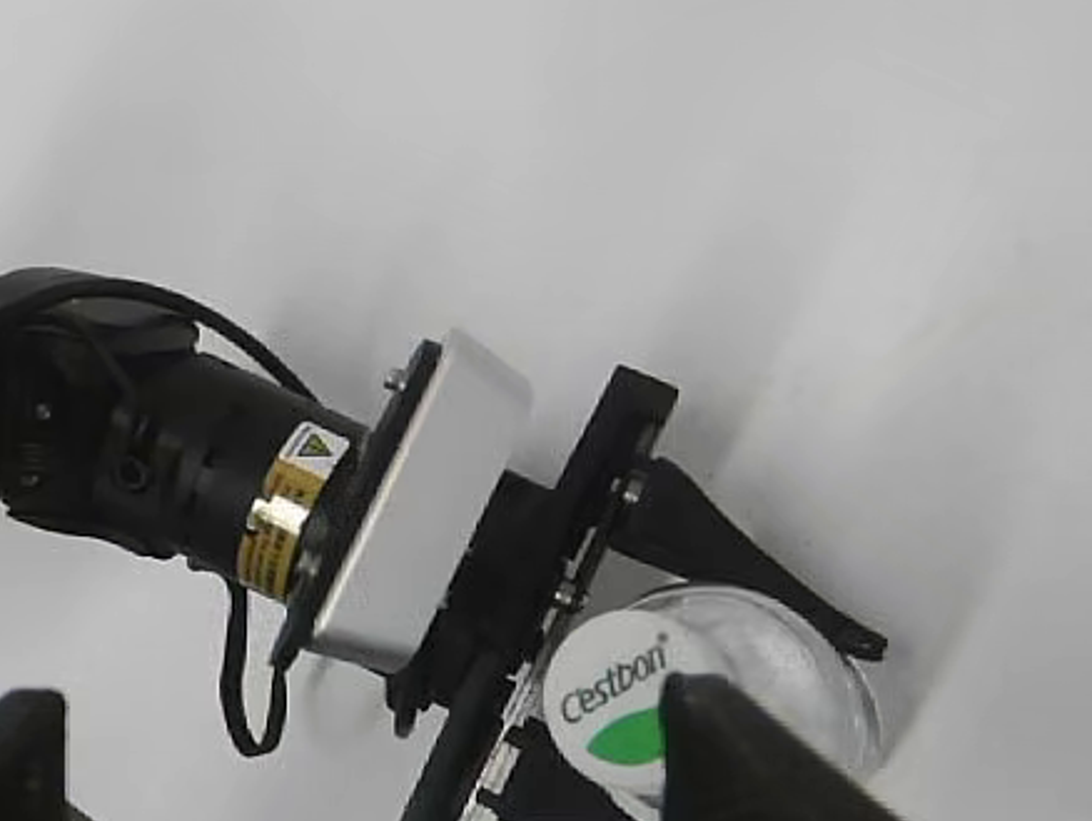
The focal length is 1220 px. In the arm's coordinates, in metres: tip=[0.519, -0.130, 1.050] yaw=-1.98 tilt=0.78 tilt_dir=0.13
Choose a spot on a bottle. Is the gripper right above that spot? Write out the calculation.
Bottle: at (794, 682)
Spot straight below the gripper: (626, 785)
Gap right in the image ≈ 0.022 m
Gap up in the image ≈ 0.022 m
Image right, in the arm's axes = (cos(yaw), sin(yaw)) = (cos(-1.98), sin(-1.98)) = (-0.398, -0.917)
Image up, in the arm's axes = (-sin(yaw), cos(yaw)) = (0.917, -0.398)
Move = gap right · image right + gap up · image up = 0.022 · (-0.398, -0.917) + 0.022 · (0.917, -0.398) = (0.011, -0.029) m
Goal = tip + move = (0.519, -0.130) + (0.011, -0.029) = (0.530, -0.159) m
Distance to move = √(0.011² + (-0.029)²) = 0.031 m
Lined up (within 0.02 m)? 0.031 ≥ 0.02, so no
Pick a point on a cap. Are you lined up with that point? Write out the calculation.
Cap: at (624, 704)
Spot straight below the gripper: (626, 785)
Gap right in the image ≈ 0.000 m
Gap up in the image ≈ 0.014 m
Image right, in the arm's axes = (cos(yaw), sin(yaw)) = (cos(-1.98), sin(-1.98)) = (-0.398, -0.917)
Image up, in the arm's axes = (-sin(yaw), cos(yaw)) = (0.917, -0.398)
Move = gap right · image right + gap up · image up = 0.000 · (-0.398, -0.917) + 0.014 · (0.917, -0.398) = (0.013, -0.006) m
Goal = tip + move = (0.519, -0.130) + (0.013, -0.006) = (0.532, -0.136) m
Distance to move = √(0.013² + (-0.006)²) = 0.014 m
Lined up (within 0.02 m)? 0.014 < 0.02, so yes
